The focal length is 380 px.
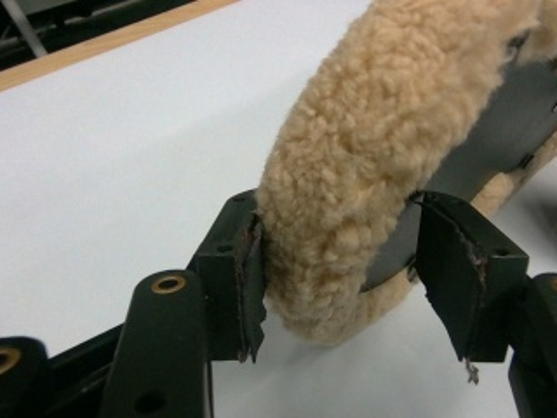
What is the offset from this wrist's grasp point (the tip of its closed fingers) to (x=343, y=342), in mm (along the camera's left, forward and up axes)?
(-7, 40, -52)

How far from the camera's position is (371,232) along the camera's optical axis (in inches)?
3.27

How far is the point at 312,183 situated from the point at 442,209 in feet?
0.108

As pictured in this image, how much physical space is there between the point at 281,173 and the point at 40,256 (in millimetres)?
169

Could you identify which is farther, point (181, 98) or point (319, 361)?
point (181, 98)

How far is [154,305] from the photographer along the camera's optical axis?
0.066 metres

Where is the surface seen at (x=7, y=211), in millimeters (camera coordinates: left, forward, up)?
(151, 223, -1)

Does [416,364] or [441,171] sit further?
[416,364]

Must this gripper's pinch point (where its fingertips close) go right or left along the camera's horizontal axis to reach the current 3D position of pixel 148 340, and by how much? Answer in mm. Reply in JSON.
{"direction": "left", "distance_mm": 39}

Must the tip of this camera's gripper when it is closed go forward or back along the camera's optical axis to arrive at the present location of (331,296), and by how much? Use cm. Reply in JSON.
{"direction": "back", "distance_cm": 2.1}

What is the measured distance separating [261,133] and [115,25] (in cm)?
183.1

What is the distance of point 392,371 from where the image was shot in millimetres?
142

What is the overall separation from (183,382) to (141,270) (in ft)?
0.479

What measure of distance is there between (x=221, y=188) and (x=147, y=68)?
0.158 metres

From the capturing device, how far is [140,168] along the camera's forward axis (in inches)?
9.27

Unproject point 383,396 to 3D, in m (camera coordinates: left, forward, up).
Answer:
(-0.039, 0.138, -0.070)

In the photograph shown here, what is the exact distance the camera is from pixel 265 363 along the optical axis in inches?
5.95

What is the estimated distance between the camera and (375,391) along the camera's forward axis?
0.139 meters

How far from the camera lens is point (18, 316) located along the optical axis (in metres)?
0.179

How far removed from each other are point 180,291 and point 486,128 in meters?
0.102

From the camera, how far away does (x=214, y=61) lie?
31.0 cm

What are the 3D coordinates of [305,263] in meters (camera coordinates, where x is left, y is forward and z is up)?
(-0.006, 0.086, -0.013)

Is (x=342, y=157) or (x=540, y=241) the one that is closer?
(x=342, y=157)

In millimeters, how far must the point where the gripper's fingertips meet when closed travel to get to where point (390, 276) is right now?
51

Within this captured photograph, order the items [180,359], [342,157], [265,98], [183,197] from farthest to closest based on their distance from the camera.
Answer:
[265,98], [183,197], [342,157], [180,359]

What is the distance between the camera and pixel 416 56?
0.073 metres

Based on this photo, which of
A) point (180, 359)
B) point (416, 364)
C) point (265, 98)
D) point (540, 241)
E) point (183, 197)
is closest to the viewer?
point (180, 359)
